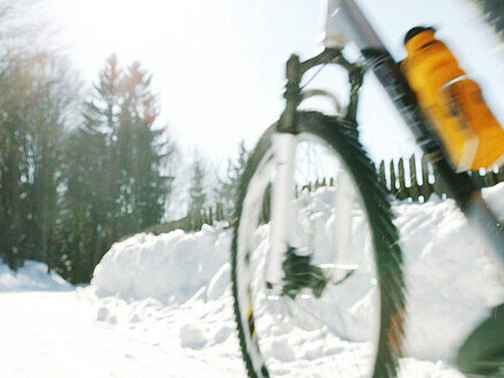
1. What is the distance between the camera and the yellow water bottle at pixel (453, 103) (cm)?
79.5 centimeters
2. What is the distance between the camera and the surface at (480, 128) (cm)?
77.6 centimeters
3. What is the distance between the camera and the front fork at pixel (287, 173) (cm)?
132.9 centimeters
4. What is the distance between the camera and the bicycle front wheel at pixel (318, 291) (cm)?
126.9 centimeters
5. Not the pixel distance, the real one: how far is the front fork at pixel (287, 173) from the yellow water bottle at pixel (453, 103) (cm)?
57.6 centimeters
